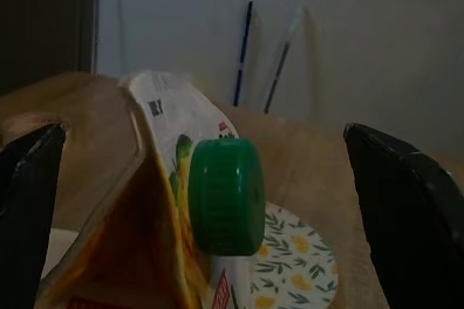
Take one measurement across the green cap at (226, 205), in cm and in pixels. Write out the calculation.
Real size ~ 2.6 cm
Edges: (226, 138), (226, 254)
Apparent size = 254 - 138 = 116 px
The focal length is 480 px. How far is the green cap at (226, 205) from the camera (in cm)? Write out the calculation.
Distance = focal length * real size / apparent size = 480 * 2.6 / 116 = 10.8 cm
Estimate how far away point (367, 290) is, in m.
0.387
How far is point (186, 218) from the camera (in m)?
0.102
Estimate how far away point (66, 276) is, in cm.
10.0
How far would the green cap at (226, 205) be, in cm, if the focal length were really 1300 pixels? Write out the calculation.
Distance = focal length * real size / apparent size = 1300 * 2.6 / 116 = 29.1 cm
